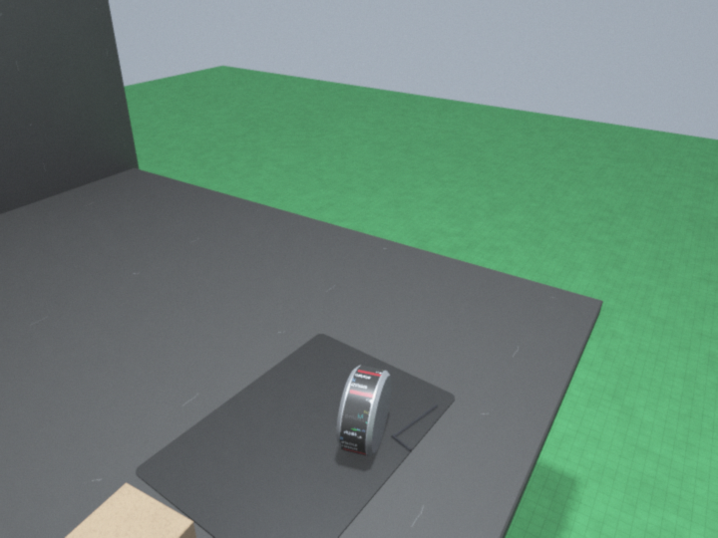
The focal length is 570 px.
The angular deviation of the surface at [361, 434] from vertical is 12 deg.
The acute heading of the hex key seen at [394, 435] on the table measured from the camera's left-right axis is 43 deg.
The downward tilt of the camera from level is 30 deg.
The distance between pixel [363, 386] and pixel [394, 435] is 8.9 cm.
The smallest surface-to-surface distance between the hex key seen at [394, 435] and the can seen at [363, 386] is 0.9 cm.
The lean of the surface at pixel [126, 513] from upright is 90 deg.
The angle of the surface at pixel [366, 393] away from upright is 66 deg.
